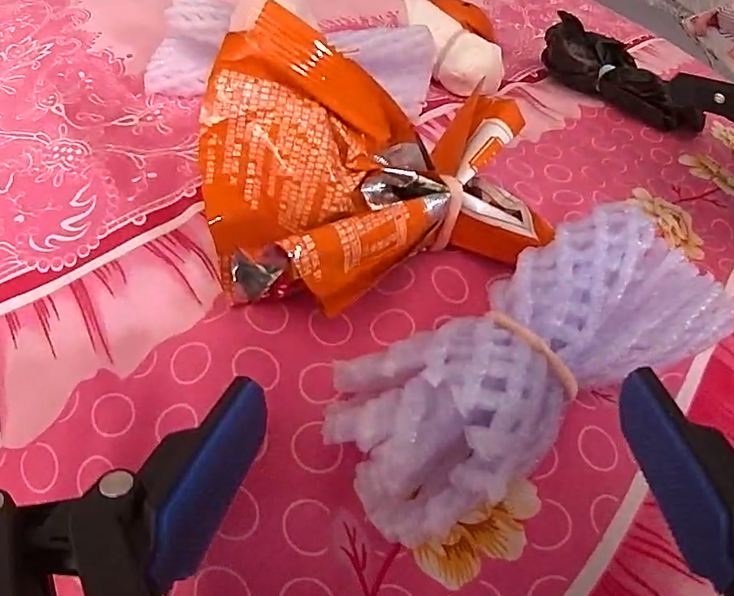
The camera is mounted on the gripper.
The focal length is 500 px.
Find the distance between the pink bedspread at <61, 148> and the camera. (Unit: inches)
7.7
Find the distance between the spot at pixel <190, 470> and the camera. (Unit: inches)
3.3
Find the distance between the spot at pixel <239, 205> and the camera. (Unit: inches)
5.3
